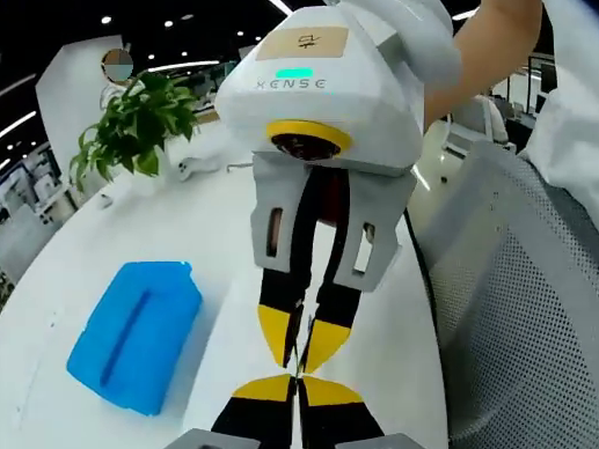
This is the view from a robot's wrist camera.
From the camera, how far is point (364, 326)? Tell me briefly.
Maybe 0.209 m.
From the camera, how far is the potted plant @ (136, 129)? Tell me briefly.
0.408 m from the camera.
dist the blue container @ (136, 332) to the potted plant @ (136, 129)? Tell me briefly.
Around 0.413 m.
Need depth of the blue container @ (136, 332) from the camera. Answer in a sentence.
Its depth is about 0.225 m.
depth of point (402, 363)
Tell me briefly.
About 0.171 m.
